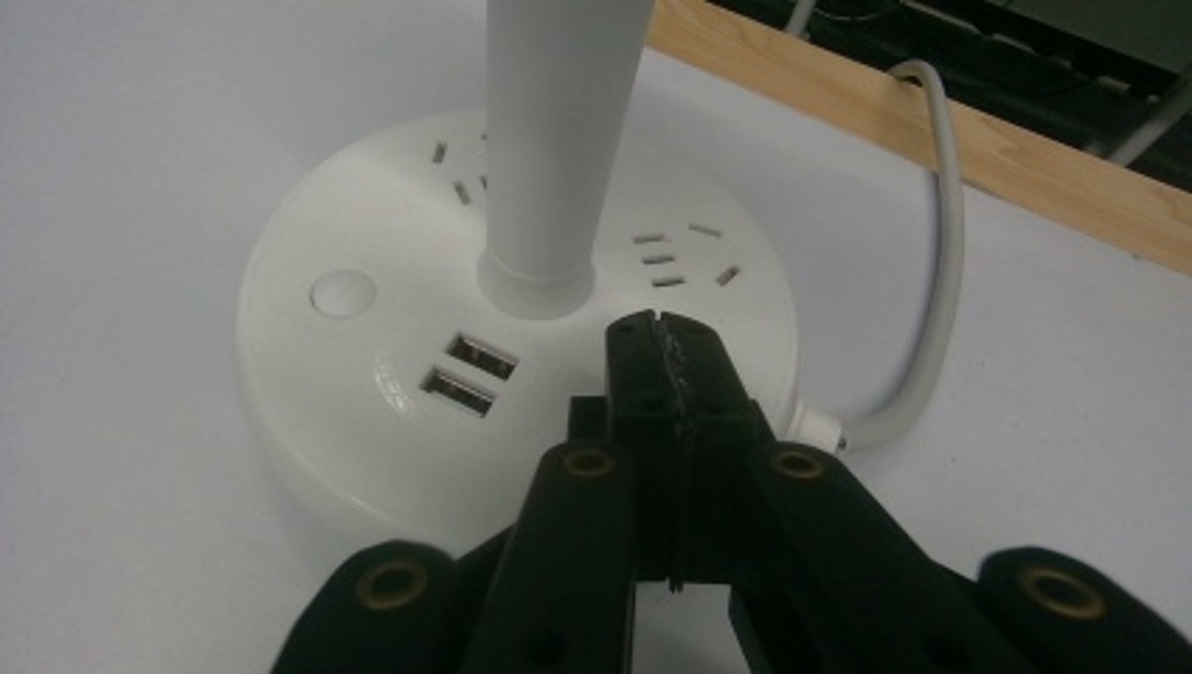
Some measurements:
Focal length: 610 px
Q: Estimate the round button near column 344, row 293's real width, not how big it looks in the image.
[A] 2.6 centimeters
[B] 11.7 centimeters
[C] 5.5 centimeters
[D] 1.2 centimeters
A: D
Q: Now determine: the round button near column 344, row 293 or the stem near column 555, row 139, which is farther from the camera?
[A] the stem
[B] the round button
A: B
